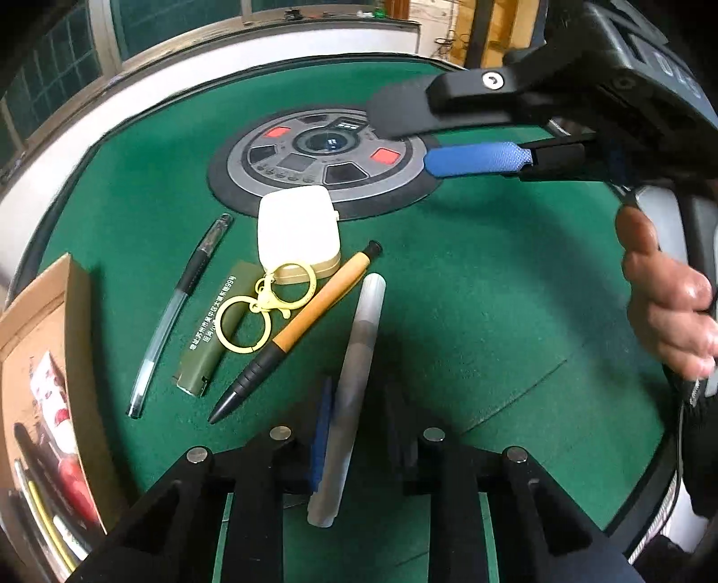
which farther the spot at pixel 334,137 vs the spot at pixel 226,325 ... spot at pixel 334,137
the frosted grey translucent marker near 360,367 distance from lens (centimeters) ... 12.6
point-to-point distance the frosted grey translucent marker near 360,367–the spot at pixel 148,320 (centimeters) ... 13.6
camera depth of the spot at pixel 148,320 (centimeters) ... 14.1
